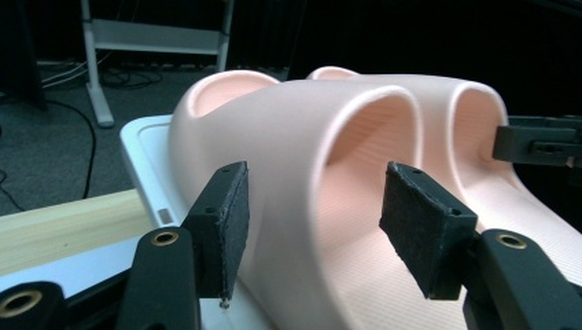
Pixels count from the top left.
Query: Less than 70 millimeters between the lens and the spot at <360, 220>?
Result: No
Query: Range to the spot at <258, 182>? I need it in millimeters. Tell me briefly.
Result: Maybe 100 millimeters.
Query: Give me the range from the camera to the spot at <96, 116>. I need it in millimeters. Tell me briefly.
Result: Looks like 1457 millimeters.
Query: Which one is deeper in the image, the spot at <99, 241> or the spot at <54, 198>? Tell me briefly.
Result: My answer is the spot at <54, 198>.
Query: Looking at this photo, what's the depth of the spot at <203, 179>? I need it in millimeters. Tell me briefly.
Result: Roughly 130 millimeters.
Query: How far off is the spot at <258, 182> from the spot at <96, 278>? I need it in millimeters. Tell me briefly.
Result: 264 millimeters or so.
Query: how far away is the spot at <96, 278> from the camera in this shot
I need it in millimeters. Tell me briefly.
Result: Around 276 millimeters.
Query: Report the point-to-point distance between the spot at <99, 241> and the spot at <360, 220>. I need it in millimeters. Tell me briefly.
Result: They're about 307 millimeters apart.
